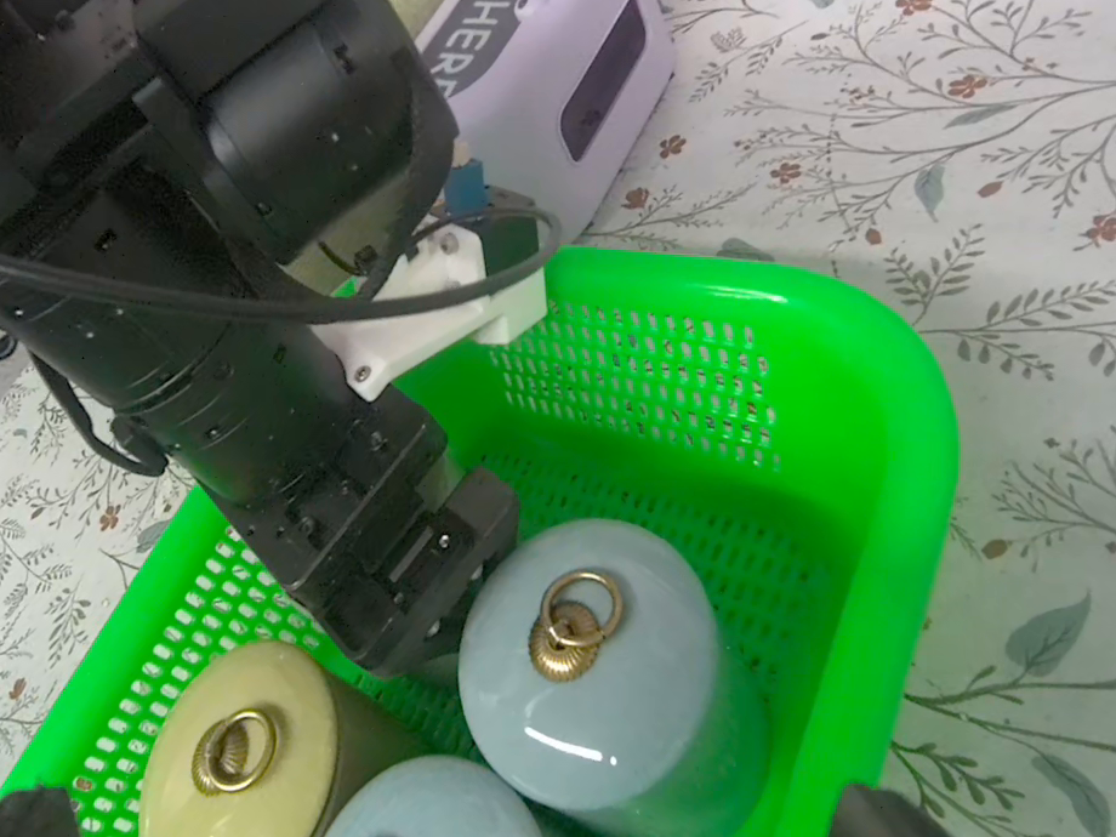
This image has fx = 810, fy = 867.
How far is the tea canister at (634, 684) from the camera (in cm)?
23.1
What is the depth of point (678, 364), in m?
0.318
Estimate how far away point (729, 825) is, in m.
0.267
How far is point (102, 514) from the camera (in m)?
0.536
